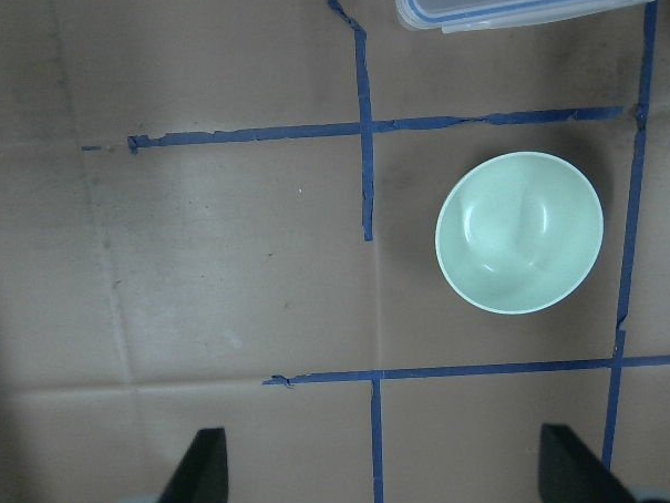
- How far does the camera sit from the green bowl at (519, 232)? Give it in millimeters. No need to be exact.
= 462
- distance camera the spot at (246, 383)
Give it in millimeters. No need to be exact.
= 514
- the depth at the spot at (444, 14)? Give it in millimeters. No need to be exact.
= 343
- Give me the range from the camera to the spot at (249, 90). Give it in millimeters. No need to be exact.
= 436
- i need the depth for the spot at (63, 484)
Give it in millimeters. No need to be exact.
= 554
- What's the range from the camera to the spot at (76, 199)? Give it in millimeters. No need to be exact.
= 465
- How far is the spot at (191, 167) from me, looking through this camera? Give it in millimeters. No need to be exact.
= 455
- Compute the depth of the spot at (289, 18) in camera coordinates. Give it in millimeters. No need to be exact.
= 420
